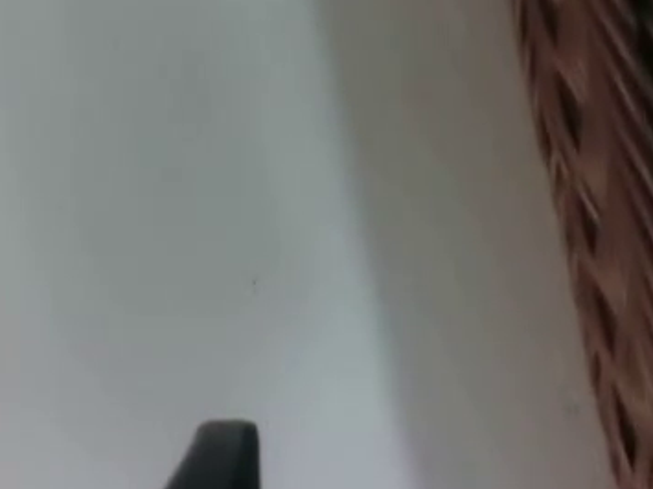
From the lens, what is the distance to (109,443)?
23.3 centimetres

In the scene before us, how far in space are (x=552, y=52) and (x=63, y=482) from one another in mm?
134

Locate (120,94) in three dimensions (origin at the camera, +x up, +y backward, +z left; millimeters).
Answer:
(32, -240, 44)

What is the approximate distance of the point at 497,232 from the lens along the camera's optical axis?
26.6cm

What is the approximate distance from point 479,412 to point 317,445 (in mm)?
39

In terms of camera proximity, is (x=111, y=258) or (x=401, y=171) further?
(x=401, y=171)

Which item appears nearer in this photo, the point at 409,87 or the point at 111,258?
the point at 111,258

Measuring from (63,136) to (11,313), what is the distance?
3.8 cm

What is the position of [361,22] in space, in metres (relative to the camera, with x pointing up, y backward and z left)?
(0.051, -0.259, -0.008)

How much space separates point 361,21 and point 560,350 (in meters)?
0.090

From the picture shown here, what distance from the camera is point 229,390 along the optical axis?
0.242m

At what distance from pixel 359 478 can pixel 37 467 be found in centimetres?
6.9

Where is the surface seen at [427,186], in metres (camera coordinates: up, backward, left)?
(0.013, -0.261, -0.023)

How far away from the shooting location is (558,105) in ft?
0.793

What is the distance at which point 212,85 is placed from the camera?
246mm

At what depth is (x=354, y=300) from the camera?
0.831ft

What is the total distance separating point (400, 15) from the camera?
0.262m

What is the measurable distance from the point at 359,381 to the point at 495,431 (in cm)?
3.5

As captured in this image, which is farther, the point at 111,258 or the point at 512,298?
the point at 512,298

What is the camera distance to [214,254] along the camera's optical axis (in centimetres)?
24.4

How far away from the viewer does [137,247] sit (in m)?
0.238
